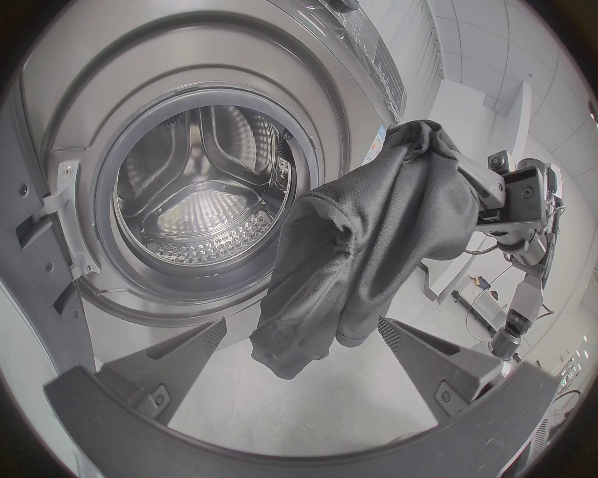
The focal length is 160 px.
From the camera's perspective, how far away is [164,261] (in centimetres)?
24.3

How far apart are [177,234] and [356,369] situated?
84.2 cm

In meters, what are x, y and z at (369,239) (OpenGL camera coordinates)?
(0.046, 0.000, -0.101)

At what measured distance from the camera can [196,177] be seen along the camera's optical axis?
38.5 centimetres

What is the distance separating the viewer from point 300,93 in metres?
0.158

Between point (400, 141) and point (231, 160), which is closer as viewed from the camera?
point (400, 141)

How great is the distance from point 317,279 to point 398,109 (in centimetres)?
39.3

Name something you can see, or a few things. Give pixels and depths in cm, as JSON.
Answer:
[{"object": "steel drum", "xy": [200, 204], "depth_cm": 43.7}]

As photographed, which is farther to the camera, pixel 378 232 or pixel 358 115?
pixel 358 115

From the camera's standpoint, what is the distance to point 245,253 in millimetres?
361

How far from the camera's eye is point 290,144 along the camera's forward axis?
21.8 cm

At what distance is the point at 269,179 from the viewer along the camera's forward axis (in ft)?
1.740

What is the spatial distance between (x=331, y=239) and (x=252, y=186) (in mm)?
478

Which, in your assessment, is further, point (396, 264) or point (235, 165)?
point (235, 165)

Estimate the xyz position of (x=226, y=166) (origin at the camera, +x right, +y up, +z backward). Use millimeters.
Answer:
(-210, 209, -421)

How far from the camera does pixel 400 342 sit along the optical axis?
0.072 meters

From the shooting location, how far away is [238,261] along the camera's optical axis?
34.9cm

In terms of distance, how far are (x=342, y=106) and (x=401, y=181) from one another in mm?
188
